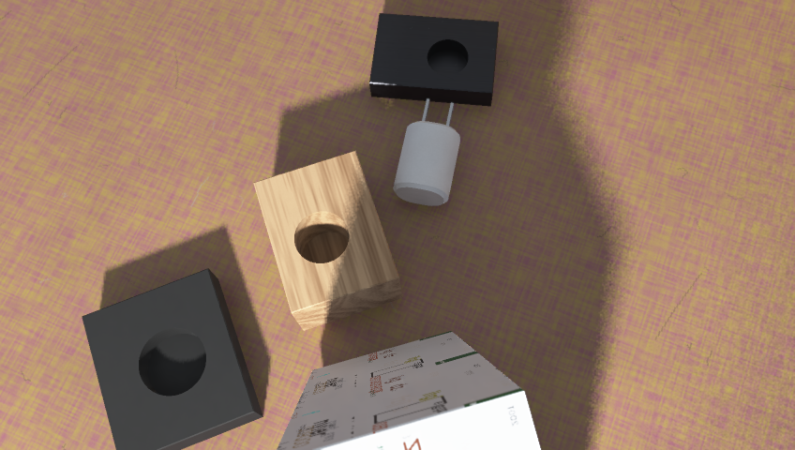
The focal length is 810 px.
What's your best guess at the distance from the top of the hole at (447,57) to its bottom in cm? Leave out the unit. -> 1
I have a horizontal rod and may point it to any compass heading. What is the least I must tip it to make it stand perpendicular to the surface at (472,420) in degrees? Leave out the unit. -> 72
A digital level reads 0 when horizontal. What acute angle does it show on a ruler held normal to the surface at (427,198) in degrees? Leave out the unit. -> 0
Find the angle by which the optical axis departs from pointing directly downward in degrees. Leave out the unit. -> 20
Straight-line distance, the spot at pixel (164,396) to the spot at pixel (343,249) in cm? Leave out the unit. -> 11
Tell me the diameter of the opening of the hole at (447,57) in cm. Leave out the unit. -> 2
